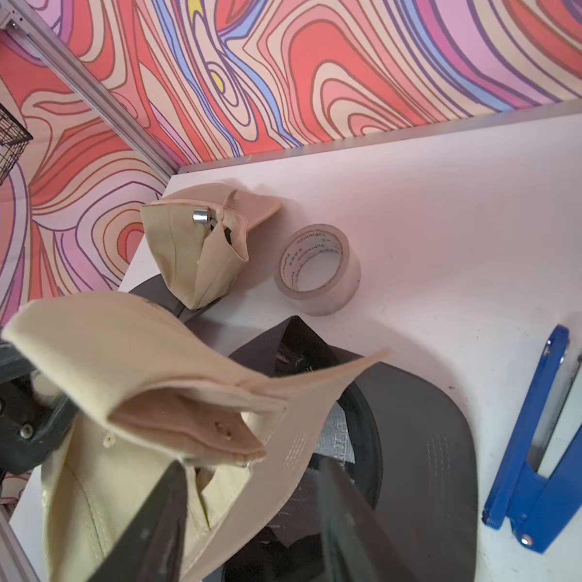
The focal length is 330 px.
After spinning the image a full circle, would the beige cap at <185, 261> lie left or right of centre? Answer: Left.
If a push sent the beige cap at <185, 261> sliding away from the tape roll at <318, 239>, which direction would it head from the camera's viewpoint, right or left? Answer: Left.
